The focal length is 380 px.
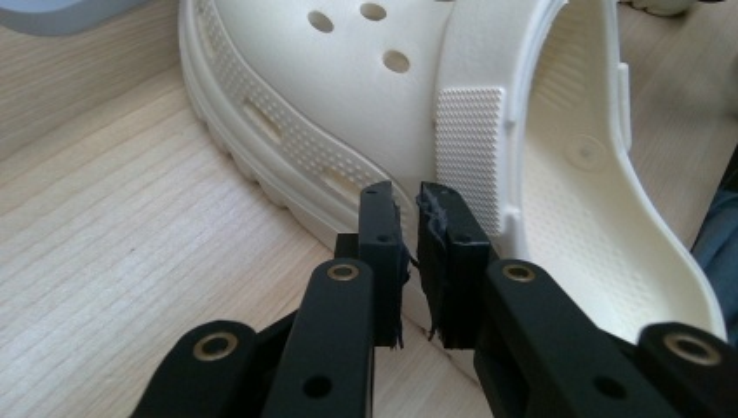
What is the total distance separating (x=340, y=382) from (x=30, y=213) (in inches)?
5.56

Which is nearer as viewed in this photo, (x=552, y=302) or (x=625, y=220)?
(x=552, y=302)

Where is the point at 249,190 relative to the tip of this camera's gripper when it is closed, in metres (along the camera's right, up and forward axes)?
(-0.059, 0.010, 0.044)

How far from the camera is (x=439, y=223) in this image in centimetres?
7.9

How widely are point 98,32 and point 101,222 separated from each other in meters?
0.083

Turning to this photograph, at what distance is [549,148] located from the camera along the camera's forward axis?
162 mm

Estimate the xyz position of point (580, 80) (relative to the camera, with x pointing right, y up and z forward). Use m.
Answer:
(0.079, 0.048, 0.140)

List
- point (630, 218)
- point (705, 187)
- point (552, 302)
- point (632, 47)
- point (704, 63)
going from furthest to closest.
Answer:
point (704, 63), point (632, 47), point (705, 187), point (630, 218), point (552, 302)

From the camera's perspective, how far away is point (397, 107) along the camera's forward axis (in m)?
0.096

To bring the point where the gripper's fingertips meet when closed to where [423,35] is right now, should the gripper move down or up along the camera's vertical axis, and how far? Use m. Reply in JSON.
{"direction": "up", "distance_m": 0.046}

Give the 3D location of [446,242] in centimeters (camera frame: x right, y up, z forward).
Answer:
(1.5, -0.6, 7.2)

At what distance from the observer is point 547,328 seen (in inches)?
2.20

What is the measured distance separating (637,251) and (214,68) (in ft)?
0.525

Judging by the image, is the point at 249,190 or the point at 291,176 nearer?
the point at 291,176

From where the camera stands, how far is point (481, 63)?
0.268ft

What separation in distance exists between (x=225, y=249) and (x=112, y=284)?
3.9 cm

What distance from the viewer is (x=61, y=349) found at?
0.121 metres

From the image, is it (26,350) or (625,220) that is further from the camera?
(625,220)

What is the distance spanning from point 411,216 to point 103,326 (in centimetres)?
11.0

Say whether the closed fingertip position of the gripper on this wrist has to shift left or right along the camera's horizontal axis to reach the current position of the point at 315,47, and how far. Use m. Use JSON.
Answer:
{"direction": "left", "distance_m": 0.024}

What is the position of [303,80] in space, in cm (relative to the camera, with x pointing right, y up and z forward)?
(-1.8, 3.5, 10.3)

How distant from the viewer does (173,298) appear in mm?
135

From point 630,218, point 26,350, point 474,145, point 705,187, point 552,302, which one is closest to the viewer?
point 552,302

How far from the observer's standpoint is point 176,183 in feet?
0.483

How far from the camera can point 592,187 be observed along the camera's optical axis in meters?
0.146

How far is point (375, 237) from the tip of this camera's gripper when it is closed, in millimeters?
40

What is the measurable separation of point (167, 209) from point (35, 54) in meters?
0.081
